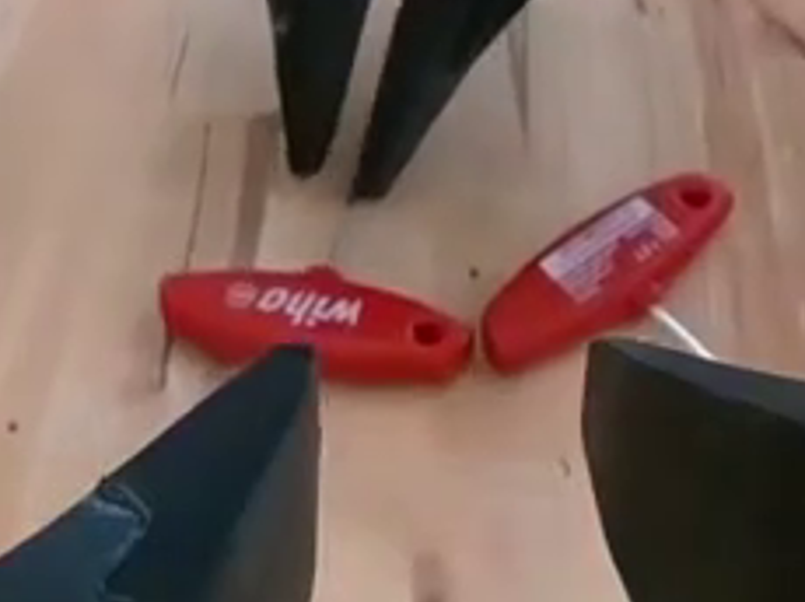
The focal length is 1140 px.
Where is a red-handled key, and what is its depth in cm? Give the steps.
Position in the image: (603, 274)
Endpoints: (580, 226), (634, 316)
Apparent size = √((634 − 580)² + (316 − 226)²) = 105 px
Actual size ≈ 2.5 cm
Distance from the camera = focal length × actual size / apparent size = 1140 × 2.5 / 105 = 27.1 cm
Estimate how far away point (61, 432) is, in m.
0.27
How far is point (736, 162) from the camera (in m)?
0.31
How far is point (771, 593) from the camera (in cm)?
7.6
